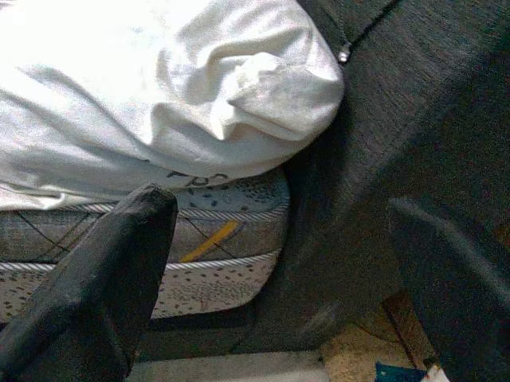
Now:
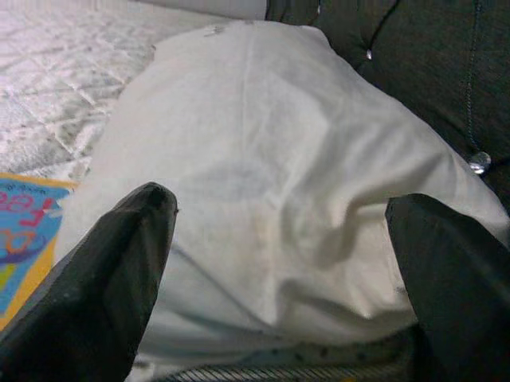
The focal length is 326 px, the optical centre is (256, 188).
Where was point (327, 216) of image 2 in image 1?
[195, 59]
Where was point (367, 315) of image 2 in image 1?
[220, 137]
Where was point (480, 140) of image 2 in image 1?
[347, 31]
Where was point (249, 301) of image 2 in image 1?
[133, 127]
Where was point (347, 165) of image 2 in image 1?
[221, 26]
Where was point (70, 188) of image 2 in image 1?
out of view
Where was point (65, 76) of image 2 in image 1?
out of view
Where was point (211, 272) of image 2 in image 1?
[103, 104]
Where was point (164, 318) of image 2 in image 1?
[67, 148]
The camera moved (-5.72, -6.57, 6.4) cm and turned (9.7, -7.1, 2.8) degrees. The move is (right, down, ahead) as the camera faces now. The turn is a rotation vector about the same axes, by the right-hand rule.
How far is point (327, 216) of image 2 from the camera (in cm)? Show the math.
In image 1: (195, 59)
Lens distortion: small
Without the rotation = (195, 59) rotated by (-9.7, 7.1, -2.8) degrees = (234, 123)
Parallax in x = 234 - 327 = -93 px
Pixels from centre = 234 - 256 = -22 px
Depth = (focal length * move right - pixels from centre * move ahead) / parallax = (326 * (-5.72) - (-22) * 6.4) / (-93) = (-1864.72 - (-140.8)) / (-93) = -1723.92 / (-93) = 18.5 cm
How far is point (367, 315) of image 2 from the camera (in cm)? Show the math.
In image 1: (220, 137)
Lens distortion: small
Without the rotation = (220, 137) rotated by (-9.7, 7.1, -2.8) degrees = (260, 194)
Parallax in y = 194 - 315 = -121 px
Pixels from centre = 194 - 188 = 6 px
Depth = (focal length * move down - pixels from centre * move ahead) / parallax = (326 * (-6.57) - 6 * 6.4) / (-121) = (-2141.82 - 38.4) / (-121) = -2180.22 / (-121) = 18.0 cm
